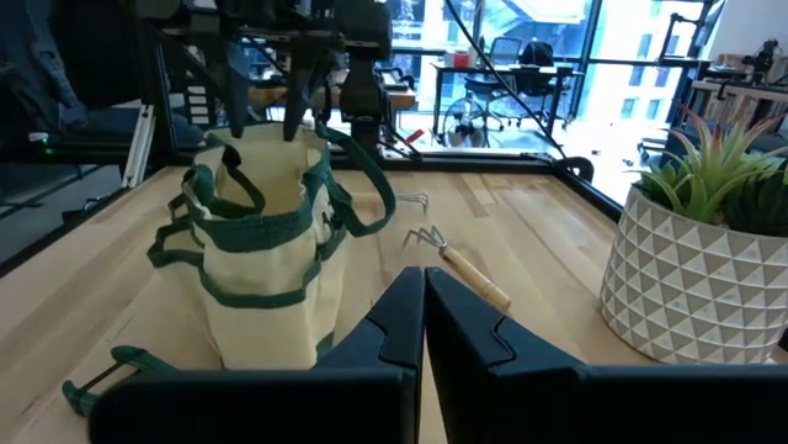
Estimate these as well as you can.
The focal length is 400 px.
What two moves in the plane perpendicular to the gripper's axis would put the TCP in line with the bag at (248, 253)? left by 8.6 centimeters and down by 3.5 centimeters
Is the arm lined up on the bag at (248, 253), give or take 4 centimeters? no
